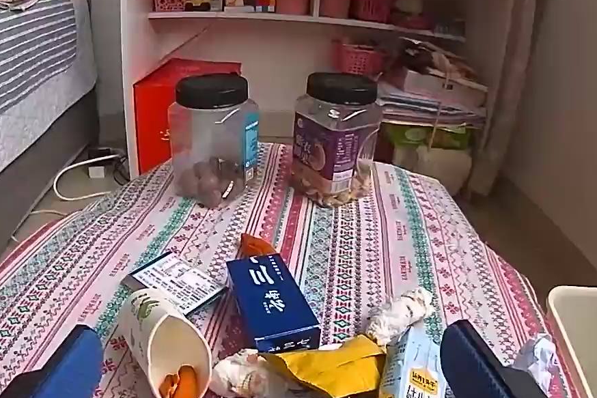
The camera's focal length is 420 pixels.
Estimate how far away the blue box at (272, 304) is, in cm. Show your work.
True size: about 6.1 cm
Opposite edges: (239, 315), (305, 295)
Size in the image = sqrt((305 - 239)^2 + (315 - 295)^2) = 69 px
Depth = focal length * true size / size in the image = 420 * 6.1 / 69 = 37.1 cm
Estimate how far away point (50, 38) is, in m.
0.874
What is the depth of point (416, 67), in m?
1.025
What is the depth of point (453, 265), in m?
0.468
